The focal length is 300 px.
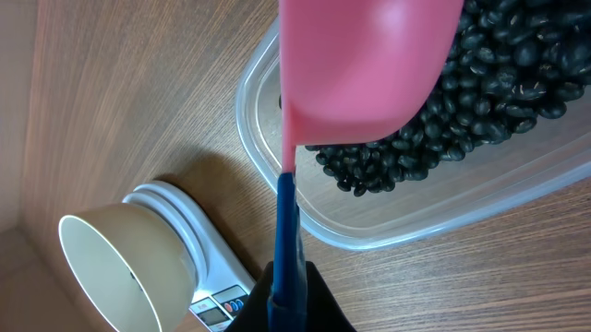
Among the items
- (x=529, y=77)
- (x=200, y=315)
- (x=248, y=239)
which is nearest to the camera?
(x=529, y=77)

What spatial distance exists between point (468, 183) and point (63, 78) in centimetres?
48.7

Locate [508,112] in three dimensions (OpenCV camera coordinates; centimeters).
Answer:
(9.5, -2.3, 13.1)

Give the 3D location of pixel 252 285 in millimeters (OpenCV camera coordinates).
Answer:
(-43, 131, 325)

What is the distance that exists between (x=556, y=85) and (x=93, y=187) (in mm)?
565

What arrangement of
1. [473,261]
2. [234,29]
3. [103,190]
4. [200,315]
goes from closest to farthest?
1. [473,261]
2. [234,29]
3. [200,315]
4. [103,190]

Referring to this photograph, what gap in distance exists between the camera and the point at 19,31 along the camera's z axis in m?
0.384

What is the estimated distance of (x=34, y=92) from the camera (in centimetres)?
46.2

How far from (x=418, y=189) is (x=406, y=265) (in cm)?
6.9

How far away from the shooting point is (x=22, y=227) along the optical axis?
33.12 inches

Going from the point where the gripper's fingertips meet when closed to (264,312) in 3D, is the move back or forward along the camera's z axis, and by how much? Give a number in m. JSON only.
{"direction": "back", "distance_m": 0.033}

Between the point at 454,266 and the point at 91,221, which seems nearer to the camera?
the point at 454,266

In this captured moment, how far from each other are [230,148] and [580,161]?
24.1 centimetres

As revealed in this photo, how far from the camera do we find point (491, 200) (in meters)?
0.113

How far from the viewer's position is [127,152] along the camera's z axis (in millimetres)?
383

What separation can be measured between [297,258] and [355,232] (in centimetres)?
9.4

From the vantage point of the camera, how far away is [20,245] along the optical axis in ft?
2.826

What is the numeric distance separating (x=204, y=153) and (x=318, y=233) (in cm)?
18.1

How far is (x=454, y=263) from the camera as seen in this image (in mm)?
211

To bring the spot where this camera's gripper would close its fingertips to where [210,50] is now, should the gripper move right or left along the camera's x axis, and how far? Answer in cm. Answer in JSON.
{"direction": "left", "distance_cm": 6.9}

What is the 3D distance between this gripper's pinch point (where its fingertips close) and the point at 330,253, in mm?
182

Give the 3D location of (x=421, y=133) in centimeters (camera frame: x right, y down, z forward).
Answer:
(7.1, -1.8, 16.4)

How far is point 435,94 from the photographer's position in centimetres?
15.6

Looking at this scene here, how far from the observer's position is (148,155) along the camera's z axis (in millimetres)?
361

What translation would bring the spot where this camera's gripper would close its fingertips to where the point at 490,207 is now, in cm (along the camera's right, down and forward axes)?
(7.7, -1.8, 2.0)

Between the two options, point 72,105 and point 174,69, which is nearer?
point 174,69

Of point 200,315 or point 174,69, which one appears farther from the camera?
point 200,315
